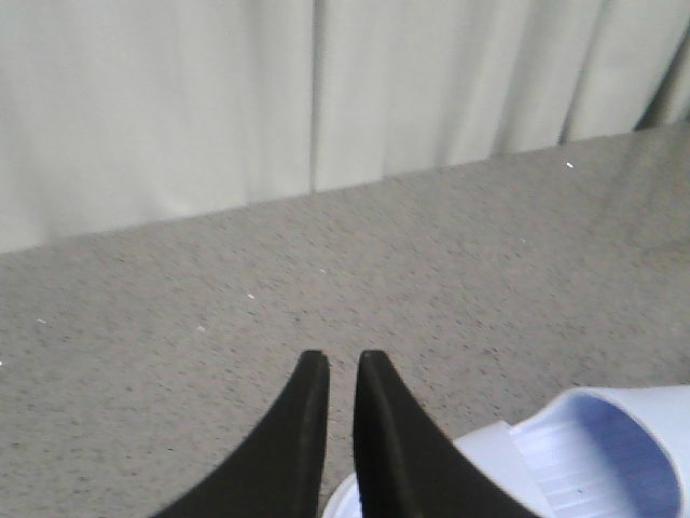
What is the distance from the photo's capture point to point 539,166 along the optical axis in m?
0.699

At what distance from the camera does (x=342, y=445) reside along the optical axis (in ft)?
1.162

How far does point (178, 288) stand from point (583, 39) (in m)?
0.556

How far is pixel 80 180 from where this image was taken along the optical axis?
0.450m

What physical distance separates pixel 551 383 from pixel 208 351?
267mm

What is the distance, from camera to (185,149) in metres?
0.479

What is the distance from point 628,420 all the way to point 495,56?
0.415 meters

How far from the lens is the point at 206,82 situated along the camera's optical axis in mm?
450

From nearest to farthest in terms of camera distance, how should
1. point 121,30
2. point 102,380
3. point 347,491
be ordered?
point 347,491
point 102,380
point 121,30

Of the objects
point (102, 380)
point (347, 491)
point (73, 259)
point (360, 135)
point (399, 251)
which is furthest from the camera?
point (360, 135)

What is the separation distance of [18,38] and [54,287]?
0.608ft

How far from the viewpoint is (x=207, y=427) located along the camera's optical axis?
0.350 metres

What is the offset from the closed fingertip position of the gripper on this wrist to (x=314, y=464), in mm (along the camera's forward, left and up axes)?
(-43, 4, 2)

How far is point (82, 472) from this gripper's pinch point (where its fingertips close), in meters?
0.274

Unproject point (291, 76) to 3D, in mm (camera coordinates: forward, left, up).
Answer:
(483, 49, 146)

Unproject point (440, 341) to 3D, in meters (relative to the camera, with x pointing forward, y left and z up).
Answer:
(0.438, -0.078, -0.085)

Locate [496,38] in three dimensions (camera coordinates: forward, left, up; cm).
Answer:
(57.8, -16.3, 21.5)

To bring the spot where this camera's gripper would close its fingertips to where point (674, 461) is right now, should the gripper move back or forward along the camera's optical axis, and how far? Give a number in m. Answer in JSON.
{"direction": "forward", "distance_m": 0.150}

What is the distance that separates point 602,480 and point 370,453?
11.66 inches

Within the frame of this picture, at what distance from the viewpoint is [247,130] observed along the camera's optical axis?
1.630 ft

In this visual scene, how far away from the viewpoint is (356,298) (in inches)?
18.24

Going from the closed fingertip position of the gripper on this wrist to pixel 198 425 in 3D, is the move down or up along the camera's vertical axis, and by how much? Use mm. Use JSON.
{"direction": "down", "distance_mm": 90}

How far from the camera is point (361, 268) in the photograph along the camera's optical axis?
1.623 ft

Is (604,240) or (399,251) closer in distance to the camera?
(399,251)

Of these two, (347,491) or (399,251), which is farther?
(399,251)

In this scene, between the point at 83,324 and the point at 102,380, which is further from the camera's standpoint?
the point at 83,324

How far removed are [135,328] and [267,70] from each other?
0.243 meters
